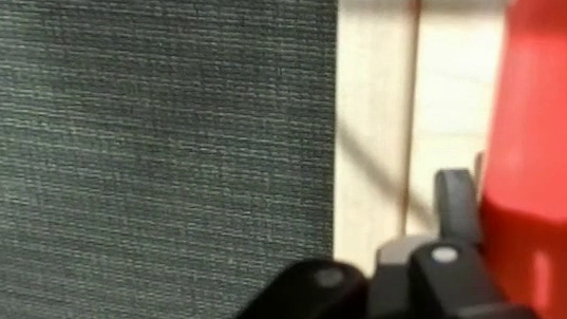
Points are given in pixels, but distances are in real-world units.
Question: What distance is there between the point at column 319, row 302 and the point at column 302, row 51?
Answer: 87.7cm

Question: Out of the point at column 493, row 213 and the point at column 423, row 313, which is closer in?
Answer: the point at column 423, row 313

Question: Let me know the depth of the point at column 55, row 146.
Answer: 118.1cm

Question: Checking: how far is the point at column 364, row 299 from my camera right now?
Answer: 11.9cm

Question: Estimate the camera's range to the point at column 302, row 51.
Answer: 97.5cm

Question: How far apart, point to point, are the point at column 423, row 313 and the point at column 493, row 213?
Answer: 4.1cm

